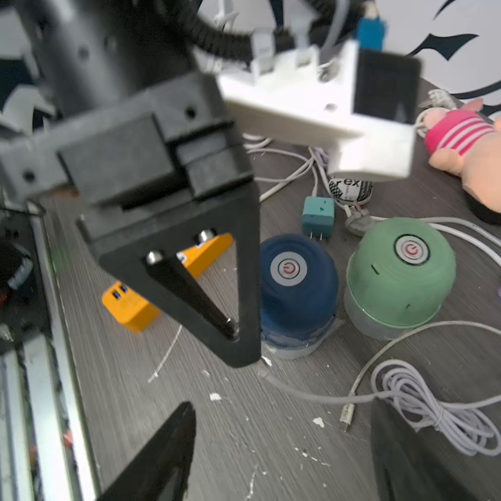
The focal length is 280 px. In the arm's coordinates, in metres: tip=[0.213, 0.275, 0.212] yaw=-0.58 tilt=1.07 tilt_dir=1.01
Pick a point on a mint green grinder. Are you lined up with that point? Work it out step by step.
Mint green grinder: pixel (402, 265)
Spot straight below the gripper: (296, 444)
Gap right in the picture ≈ 0.087 m
Gap up in the picture ≈ 0.107 m
Picture right, in the arm's axes = (cos(yaw), sin(yaw)) = (cos(-0.58), sin(-0.58)) = (0.836, -0.548)
Picture up, in the arm's axes = (-sin(yaw), cos(yaw)) = (0.548, 0.836)
Move = gap right · picture right + gap up · picture up = 0.087 · (0.836, -0.548) + 0.107 · (0.548, 0.836) = (0.131, 0.042) m
Goal = tip + move = (0.213, 0.275) + (0.131, 0.042) = (0.344, 0.317) m
Distance to move = √(0.131² + 0.042²) = 0.138 m
Lined up (within 0.02 m)? 0.138 ≥ 0.02, so no
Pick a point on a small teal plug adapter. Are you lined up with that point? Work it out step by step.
Small teal plug adapter: pixel (318, 206)
Spot straight below the gripper: (296, 444)
Gap right in the picture ≈ 0.032 m
Gap up in the picture ≈ 0.243 m
Picture right, in the arm's axes = (cos(yaw), sin(yaw)) = (cos(-0.58), sin(-0.58)) = (0.836, -0.548)
Picture up, in the arm's axes = (-sin(yaw), cos(yaw)) = (0.548, 0.836)
Move = gap right · picture right + gap up · picture up = 0.032 · (0.836, -0.548) + 0.243 · (0.548, 0.836) = (0.160, 0.186) m
Goal = tip + move = (0.213, 0.275) + (0.160, 0.186) = (0.373, 0.461) m
Distance to move = √(0.160² + 0.186²) = 0.245 m
Lined up (within 0.02 m)? 0.245 ≥ 0.02, so no
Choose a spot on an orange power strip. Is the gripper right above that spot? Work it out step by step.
Orange power strip: pixel (126, 305)
Spot straight below the gripper: (296, 444)
Gap right in the picture ≈ -0.183 m
Gap up in the picture ≈ 0.117 m
Picture right, in the arm's axes = (cos(yaw), sin(yaw)) = (cos(-0.58), sin(-0.58)) = (0.836, -0.548)
Picture up, in the arm's axes = (-sin(yaw), cos(yaw)) = (0.548, 0.836)
Move = gap right · picture right + gap up · picture up = -0.183 · (0.836, -0.548) + 0.117 · (0.548, 0.836) = (-0.089, 0.198) m
Goal = tip + move = (0.213, 0.275) + (-0.089, 0.198) = (0.124, 0.473) m
Distance to move = √((-0.089)² + 0.198²) = 0.217 m
Lined up (within 0.02 m)? 0.217 ≥ 0.02, so no
